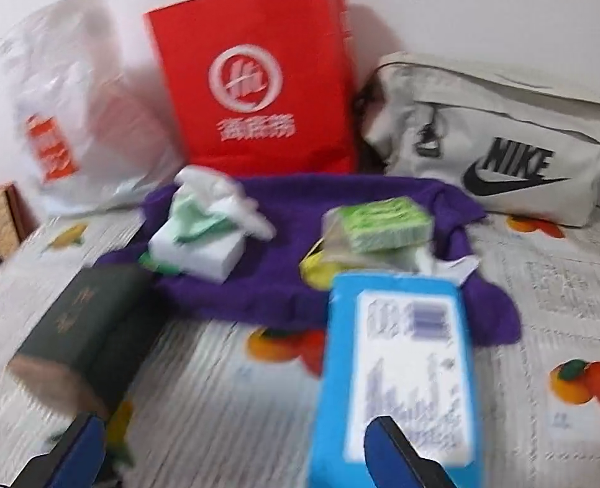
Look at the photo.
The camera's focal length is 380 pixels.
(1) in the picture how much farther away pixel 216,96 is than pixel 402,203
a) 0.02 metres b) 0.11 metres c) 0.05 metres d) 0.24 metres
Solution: b) 0.11 metres
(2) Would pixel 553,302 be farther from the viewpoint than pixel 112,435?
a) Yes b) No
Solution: a) Yes
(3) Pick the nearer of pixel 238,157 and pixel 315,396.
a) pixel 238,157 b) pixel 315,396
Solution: b) pixel 315,396
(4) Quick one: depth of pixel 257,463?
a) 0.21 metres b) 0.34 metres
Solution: a) 0.21 metres
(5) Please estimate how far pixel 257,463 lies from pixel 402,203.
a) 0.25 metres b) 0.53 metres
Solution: a) 0.25 metres
